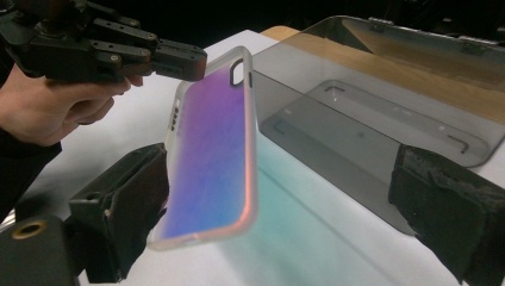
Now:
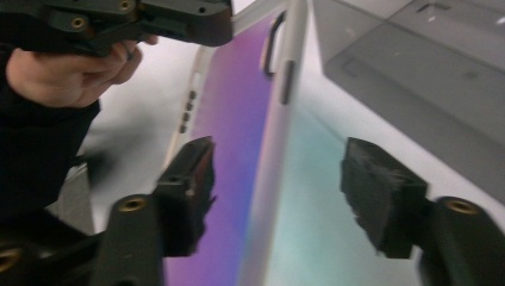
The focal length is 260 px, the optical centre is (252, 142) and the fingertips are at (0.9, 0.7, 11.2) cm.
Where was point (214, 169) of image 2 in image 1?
[168, 179]
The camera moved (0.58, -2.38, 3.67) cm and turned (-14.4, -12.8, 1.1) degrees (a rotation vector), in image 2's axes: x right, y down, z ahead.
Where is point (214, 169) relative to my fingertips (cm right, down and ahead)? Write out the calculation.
In image 1: (168, 179)
Lens distortion: small
Without the rotation = (168, 179) rotated by (14.4, 12.8, -1.1) degrees = (229, 114)
Shift in y = 114 - 169 = -55 px
Pixels from centre = 114 - 142 = -28 px
Depth = (focal length * move down - pixels from centre * move ahead) / shift = (260 * (-2.38) - (-28) * 3.67) / (-55) = (-618.8 - (-102.76)) / (-55) = -516.04 / (-55) = 9.4 cm
Right of the camera = (x - centre x) * depth / focal length = (214 - 252) * 9.4 / 260 = -1.4 cm
Down from the camera = (y - centre y) * depth / focal length = (169 - 142) * 9.4 / 260 = 1.0 cm
Offset = (right, down, depth) - fingertips = (-1.4, 1.0, 9.4) - (0.9, 0.7, 11.2) = (-2.3, 0.3, -1.8) cm
Would the fingertips close on that exact spot? maybe
